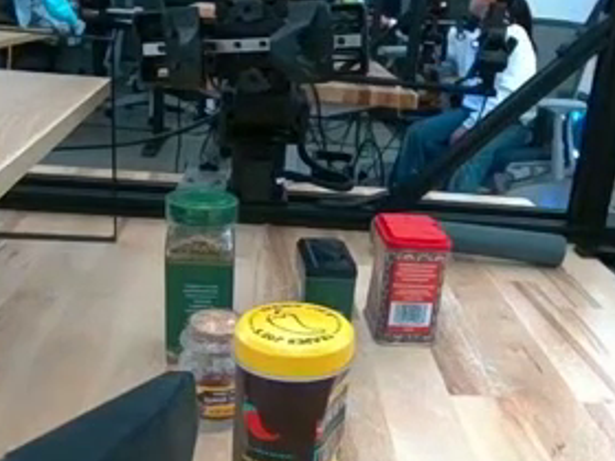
If objects in the photo were listed from top to bottom, which of the green-lidded jar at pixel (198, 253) or the lid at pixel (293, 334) would come later?
Options: the green-lidded jar | the lid
Answer: the lid
Suppose the green-lidded jar was accidentally set down in the lid's spot. To return it, should it go left or right in this view?
Options: left | right
Answer: left
If this photo were turned upside down, which would then appear lower in it: the green-lidded jar or the lid?
Options: the green-lidded jar | the lid
Answer: the green-lidded jar
Suppose one were moved onto the camera's line of sight to the other, both keeping their distances. Which of the green-lidded jar or the lid would be blocked?
Options: the lid | the green-lidded jar
Answer: the green-lidded jar
From the camera, which is not to the left of the other, the lid or the green-lidded jar?
Options: the lid | the green-lidded jar
Answer: the lid
